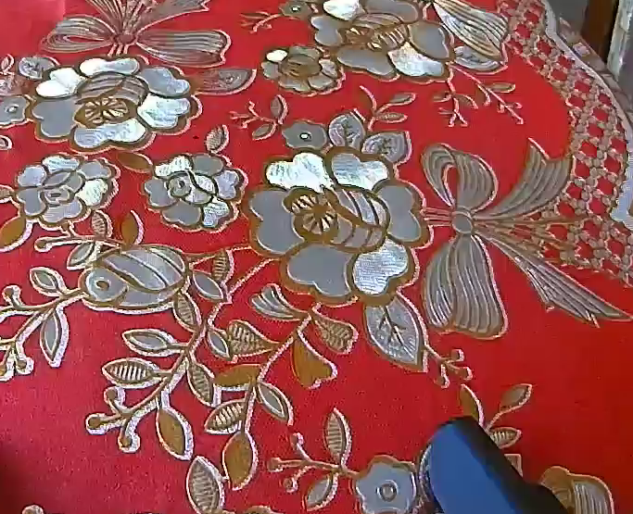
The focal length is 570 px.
Query: Seen from the camera, which is farther off, pixel (594, 509) or pixel (143, 120)?
Result: pixel (143, 120)
Query: Which of the two, pixel (198, 474) or pixel (270, 232), is further from the camera?
Result: pixel (270, 232)
Query: distance camera pixel (6, 327)
Result: 118 mm
Query: Kindly provide the distance between pixel (620, 282) and pixel (594, 509).
Result: 71 mm
Query: Tell me if pixel (620, 282) is farther away than pixel (566, 159).
Result: no
Query: Between pixel (198, 474) and pixel (566, 159), what's the distance?
Result: 155 mm
